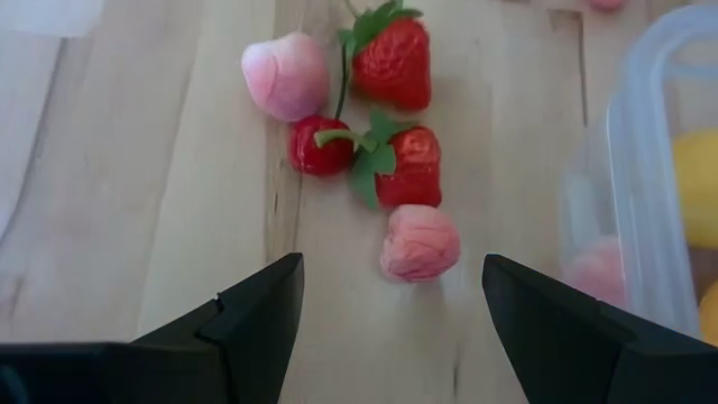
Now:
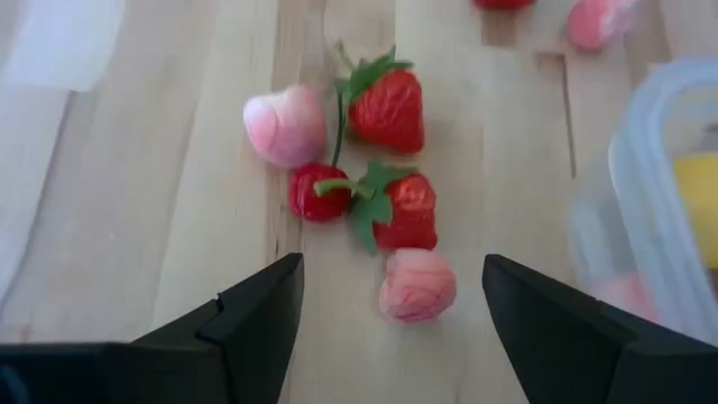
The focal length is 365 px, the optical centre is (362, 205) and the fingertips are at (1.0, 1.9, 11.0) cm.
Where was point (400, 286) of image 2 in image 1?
[403, 241]
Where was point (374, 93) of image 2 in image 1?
[379, 42]
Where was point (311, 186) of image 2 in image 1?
[311, 137]
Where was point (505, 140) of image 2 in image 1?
[515, 99]
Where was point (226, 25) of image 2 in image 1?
out of view
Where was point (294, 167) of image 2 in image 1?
[295, 120]
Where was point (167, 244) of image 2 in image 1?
[164, 196]
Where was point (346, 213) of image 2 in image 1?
[347, 169]
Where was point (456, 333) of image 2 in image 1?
[456, 298]
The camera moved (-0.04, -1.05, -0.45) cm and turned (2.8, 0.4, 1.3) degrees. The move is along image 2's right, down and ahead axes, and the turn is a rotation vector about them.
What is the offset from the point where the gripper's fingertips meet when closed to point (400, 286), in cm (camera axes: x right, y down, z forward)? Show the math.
In image 1: (403, 241)
Lens distortion: small
Corrected for the turn = (403, 241) rotated by (-2.8, -0.4, -1.3) degrees = (402, 258)
Shift in y = 258 − 286 = -28 px
Pixels from centre = 258 − 205 = 53 px
Depth = (focal length × move down − pixels from centre × move ahead) ÷ shift = (365 × (-1.05) − 53 × (-0.45)) ÷ (-28) = (-383.25 − (-23.85)) ÷ (-28) = -359.4 ÷ (-28) = 12.8 cm
Right of the camera = (x − centre x) × depth ÷ focal length = (400 − 362) × 12.8 ÷ 365 = 1.3 cm
Down from the camera = (y − centre y) × depth ÷ focal length = (286 − 205) × 12.8 ÷ 365 = 2.8 cm
Offset = (right, down, depth) − fingertips = (1.3, 2.8, 12.8) − (1.0, 1.9, 11.0) = (0.3, 0.9, 1.8) cm
Between the fingers? maybe
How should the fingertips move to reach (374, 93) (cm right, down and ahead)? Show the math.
In image 1: (379, 42)
Lens distortion: small
Corrected for the turn = (379, 42) rotated by (-2.8, -0.4, -1.3) degrees = (373, 63)
Shift in y = 63 − 93 = -30 px
Pixels from centre = 63 − 205 = -142 px
Depth = (focal length × move down − pixels from centre × move ahead) ÷ shift = (365 × (-1.05) − (-142) × (-0.45)) ÷ (-30) = (-383.25 − 63.9) ÷ (-30) = -447.15 ÷ (-30) = 14.9 cm
Right of the camera = (x − centre x) × depth ÷ focal length = (374 − 362) × 14.9 ÷ 365 = 0.5 cm
Down from the camera = (y − centre y) × depth ÷ focal length = (93 − 205) × 14.9 ÷ 365 = -4.6 cm
Offset = (right, down, depth) − fingertips = (0.5, -4.6, 14.9) − (1.0, 1.9, 11.0) = (-0.5, -6.5, 3.9) cm
Between the fingers? no
